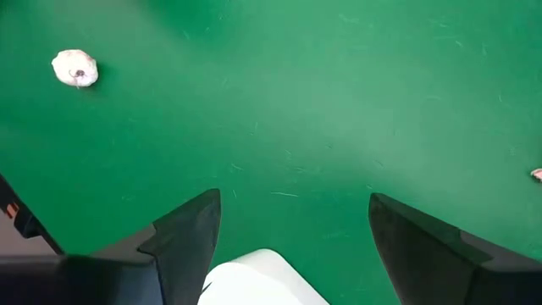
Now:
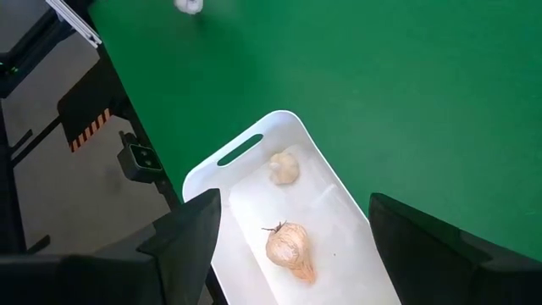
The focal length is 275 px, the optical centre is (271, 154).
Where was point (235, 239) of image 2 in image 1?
out of view
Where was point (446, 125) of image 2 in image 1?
[422, 203]
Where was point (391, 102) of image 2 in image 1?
[354, 182]
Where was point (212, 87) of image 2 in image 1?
[138, 189]
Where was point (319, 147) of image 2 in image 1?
[286, 250]
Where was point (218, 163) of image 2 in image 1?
out of view
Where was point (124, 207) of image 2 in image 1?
hidden
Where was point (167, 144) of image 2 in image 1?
hidden
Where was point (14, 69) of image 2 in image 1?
out of view
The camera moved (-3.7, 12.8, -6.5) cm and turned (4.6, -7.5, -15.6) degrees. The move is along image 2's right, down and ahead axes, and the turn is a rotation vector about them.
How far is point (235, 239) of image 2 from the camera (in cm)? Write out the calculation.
In image 1: out of view, so can't triangulate
Estimated depth ≈ 31.2 cm
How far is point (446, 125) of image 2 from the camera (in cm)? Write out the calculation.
In image 1: (422, 203)
Lens distortion: small
Without the rotation = (422, 203) rotated by (-4.6, 7.5, 15.6) degrees = (452, 280)
Shift in y = 280 - 125 = 155 px
Pixels from centre = 280 - 154 = 126 px
Depth = (focal length · move down - pixels from centre · move ahead) / shift = (275 · 12.8 - 126 · (-6.5)) / 155 = (3520 - (-819)) / 155 = 4339 / 155 = 28.0 cm
